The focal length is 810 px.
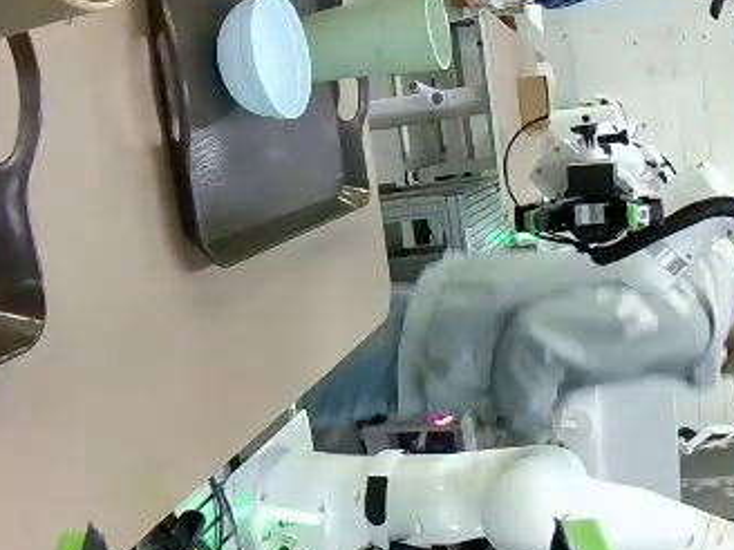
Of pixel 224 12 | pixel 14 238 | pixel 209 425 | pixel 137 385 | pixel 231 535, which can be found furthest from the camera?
pixel 231 535

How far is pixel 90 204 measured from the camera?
52.1 centimetres

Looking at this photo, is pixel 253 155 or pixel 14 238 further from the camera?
pixel 253 155

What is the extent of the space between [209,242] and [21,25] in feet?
1.214

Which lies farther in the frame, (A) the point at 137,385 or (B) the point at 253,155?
(B) the point at 253,155

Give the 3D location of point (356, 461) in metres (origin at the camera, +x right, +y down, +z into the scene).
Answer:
(-0.013, 0.229, 0.981)

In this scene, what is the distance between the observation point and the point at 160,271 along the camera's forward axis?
1.945 ft

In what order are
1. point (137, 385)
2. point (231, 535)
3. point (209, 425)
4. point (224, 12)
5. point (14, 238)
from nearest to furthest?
point (14, 238)
point (137, 385)
point (209, 425)
point (224, 12)
point (231, 535)

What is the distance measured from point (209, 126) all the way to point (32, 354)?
0.930 ft

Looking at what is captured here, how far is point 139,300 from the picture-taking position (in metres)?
0.566

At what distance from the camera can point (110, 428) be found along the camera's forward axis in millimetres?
518

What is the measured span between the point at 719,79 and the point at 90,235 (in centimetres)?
428.1

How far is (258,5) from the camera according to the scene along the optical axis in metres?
0.660

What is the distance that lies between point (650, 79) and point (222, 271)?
4.012 meters

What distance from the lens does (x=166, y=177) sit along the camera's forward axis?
2.017ft

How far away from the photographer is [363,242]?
1022 mm

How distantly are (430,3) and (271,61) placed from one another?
0.192 meters

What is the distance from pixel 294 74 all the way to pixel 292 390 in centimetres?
30.2

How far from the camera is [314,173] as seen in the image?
2.846 feet

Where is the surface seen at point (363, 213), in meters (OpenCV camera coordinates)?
(-0.004, -0.079, 1.032)

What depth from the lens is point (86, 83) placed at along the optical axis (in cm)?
52.6

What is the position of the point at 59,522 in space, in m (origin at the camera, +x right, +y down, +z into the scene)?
(-0.189, 0.149, 0.456)
